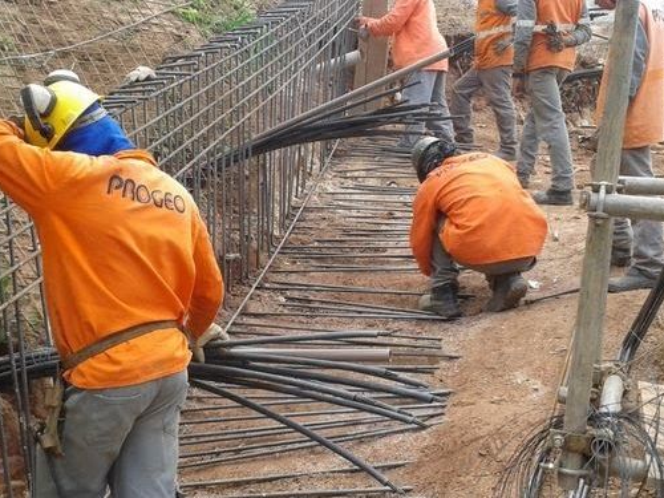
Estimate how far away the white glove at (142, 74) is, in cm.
509.0
